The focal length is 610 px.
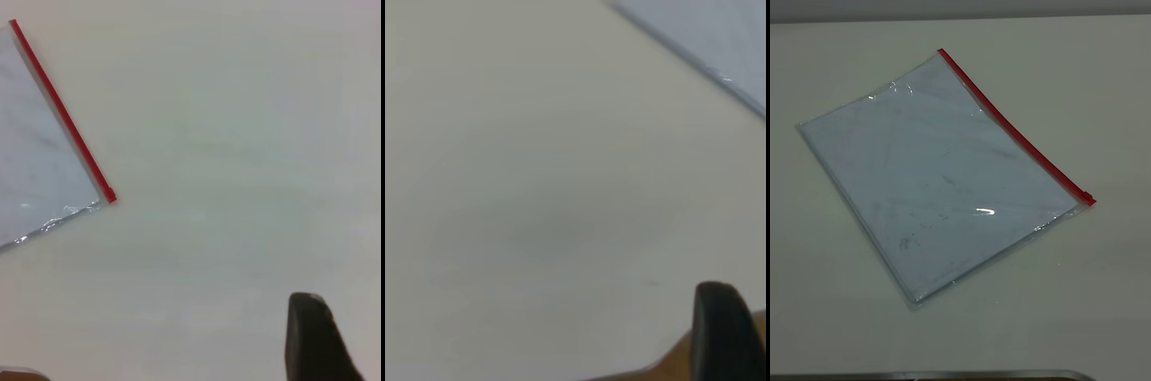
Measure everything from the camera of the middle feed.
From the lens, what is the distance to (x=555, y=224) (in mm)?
506

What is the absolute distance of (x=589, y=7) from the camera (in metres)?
0.607

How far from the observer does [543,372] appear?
45.3 centimetres

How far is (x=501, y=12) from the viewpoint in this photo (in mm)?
605

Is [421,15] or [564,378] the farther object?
[421,15]

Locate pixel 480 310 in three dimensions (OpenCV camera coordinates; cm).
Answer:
(-7.3, 9.3, 47.4)

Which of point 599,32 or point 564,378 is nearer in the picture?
point 564,378

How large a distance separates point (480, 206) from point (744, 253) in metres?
0.221

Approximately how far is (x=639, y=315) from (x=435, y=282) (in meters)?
0.162

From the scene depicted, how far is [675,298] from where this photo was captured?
18.80 inches

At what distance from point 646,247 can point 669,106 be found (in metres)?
0.141

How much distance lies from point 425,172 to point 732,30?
1.054 ft

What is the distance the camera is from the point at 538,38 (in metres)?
0.590

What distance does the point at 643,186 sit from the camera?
1.707 feet

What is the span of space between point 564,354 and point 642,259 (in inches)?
3.83

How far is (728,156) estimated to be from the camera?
533 millimetres

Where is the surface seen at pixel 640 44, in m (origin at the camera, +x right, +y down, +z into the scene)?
(0.063, -0.141, 0.587)

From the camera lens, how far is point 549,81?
0.569m

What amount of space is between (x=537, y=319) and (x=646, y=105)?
0.219 metres

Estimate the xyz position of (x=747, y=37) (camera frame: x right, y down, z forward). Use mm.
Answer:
(166, -148, 590)
